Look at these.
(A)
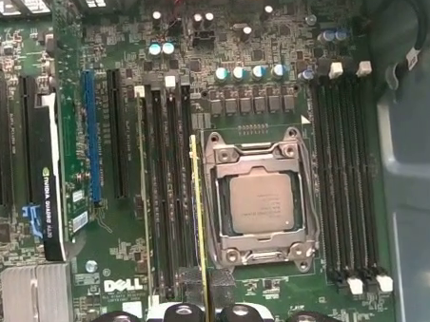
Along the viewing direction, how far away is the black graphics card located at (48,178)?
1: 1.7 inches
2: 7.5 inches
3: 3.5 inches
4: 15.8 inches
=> 2
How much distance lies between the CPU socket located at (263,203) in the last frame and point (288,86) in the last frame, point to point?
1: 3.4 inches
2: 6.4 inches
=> 1
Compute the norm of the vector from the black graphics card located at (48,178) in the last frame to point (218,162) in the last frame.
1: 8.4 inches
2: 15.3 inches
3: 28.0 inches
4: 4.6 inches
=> 4
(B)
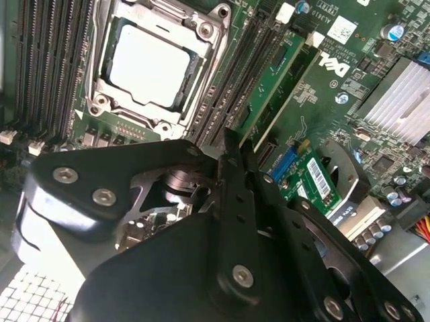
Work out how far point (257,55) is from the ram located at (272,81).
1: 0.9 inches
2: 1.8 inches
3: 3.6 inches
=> 1
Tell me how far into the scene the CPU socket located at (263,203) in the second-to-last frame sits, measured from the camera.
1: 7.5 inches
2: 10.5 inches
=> 2
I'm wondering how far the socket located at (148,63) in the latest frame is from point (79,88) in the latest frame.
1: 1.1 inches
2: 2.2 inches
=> 2
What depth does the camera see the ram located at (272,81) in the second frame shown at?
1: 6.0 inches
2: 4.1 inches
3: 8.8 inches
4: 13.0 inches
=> 1
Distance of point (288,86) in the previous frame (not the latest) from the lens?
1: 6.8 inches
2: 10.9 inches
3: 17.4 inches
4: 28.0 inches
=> 2
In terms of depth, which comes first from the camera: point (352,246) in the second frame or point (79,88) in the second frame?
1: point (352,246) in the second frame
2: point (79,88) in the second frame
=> 1
